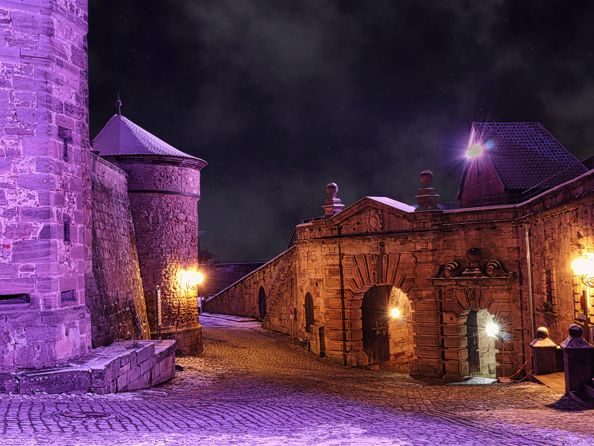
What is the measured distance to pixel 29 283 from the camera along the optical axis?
8786mm

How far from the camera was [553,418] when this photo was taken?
750 centimetres

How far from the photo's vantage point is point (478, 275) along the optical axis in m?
15.9

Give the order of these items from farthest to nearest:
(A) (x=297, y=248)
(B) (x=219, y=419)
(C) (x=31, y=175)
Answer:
(A) (x=297, y=248), (C) (x=31, y=175), (B) (x=219, y=419)

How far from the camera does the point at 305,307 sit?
21.5 meters

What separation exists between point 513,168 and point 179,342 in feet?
49.6

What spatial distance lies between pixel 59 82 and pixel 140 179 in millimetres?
8451

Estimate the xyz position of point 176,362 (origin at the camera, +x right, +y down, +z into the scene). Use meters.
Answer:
(-3.77, 4.37, 16.39)

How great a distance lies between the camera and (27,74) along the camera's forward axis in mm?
8903

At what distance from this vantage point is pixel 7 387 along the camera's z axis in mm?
8075

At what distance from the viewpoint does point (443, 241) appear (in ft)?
54.6

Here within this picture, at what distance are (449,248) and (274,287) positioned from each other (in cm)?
1212

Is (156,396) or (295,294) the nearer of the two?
(156,396)

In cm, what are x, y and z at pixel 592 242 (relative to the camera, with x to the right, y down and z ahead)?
(573, 38, 1014)

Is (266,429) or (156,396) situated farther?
(156,396)

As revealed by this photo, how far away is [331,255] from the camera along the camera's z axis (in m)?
18.8

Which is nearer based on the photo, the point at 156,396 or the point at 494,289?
the point at 156,396

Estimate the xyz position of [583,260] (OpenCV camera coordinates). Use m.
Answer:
(5.80, 0.76, 10.58)

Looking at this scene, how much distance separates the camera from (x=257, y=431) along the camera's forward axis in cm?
623

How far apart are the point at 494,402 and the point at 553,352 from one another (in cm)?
277

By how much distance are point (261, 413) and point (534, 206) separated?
960 centimetres

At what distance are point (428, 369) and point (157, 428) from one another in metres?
12.1

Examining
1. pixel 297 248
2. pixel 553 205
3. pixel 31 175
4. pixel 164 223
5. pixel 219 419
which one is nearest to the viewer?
pixel 219 419
